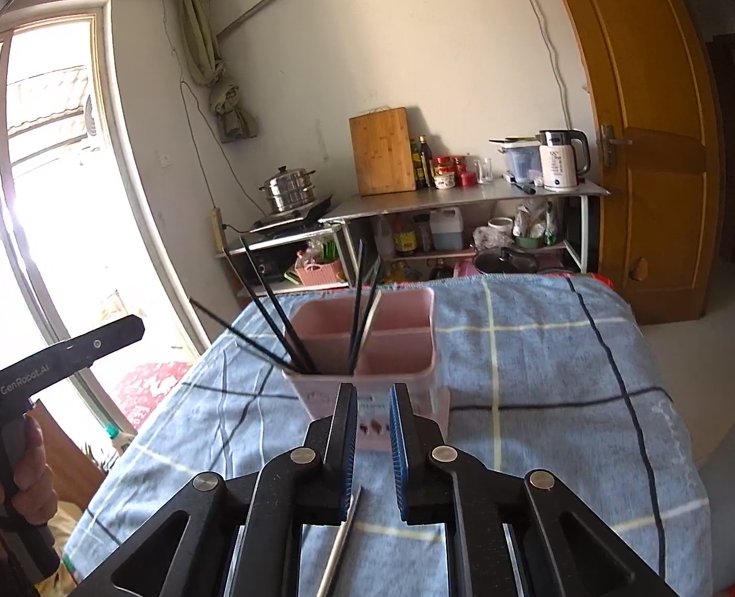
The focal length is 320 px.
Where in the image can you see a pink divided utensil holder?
(372, 339)

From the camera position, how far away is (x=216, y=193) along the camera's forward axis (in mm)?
1525

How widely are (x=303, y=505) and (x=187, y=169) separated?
5.637 ft

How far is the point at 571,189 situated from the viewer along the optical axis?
0.958 m

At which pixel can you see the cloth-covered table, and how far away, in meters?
[553,381], 0.321 meters

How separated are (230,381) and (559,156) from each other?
122.5 cm

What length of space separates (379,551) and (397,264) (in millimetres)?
1559

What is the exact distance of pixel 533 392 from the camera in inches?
12.52

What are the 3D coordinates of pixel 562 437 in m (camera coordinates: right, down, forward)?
(0.197, 0.138, 0.254)

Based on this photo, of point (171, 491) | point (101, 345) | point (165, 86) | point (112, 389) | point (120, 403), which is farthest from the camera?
point (112, 389)

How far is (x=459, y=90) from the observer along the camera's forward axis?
4.178 ft

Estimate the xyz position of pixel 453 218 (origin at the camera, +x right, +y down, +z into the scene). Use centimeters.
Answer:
(41.9, -39.3, 147.7)

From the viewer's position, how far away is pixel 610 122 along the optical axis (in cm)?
83.9

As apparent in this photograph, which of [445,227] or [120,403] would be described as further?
[120,403]

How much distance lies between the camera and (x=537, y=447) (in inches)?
10.02

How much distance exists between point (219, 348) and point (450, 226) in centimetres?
123.8

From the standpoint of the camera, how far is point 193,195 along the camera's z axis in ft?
4.563

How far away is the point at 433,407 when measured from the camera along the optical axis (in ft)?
0.901

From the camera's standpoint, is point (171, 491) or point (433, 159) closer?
point (171, 491)
